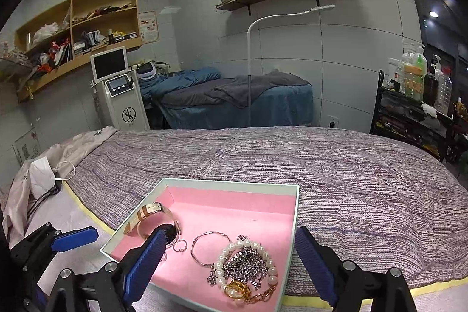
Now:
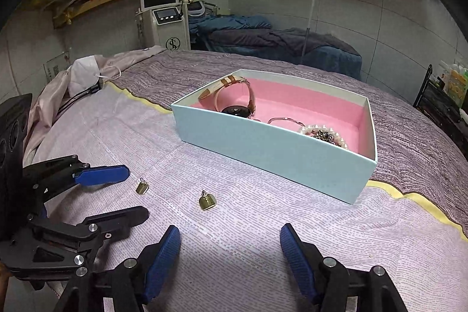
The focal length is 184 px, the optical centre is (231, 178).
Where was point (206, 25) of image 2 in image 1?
[157, 88]
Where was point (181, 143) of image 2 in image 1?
hidden
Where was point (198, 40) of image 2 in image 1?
[154, 105]
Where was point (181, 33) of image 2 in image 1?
[134, 102]
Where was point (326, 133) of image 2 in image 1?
[249, 250]
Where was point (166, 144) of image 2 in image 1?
hidden
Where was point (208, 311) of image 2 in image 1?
out of view
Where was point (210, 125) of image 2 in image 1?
hidden
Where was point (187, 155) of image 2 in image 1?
hidden
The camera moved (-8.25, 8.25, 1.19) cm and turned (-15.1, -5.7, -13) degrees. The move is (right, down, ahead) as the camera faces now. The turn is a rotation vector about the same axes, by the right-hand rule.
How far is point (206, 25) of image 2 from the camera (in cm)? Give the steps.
Match in image 1: (157, 88)
Lens distortion: too large to triangulate
Depth ≈ 124.5 cm
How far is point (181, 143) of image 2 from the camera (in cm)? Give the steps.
Match in image 1: hidden, so can't triangulate
Depth ≈ 20.8 cm
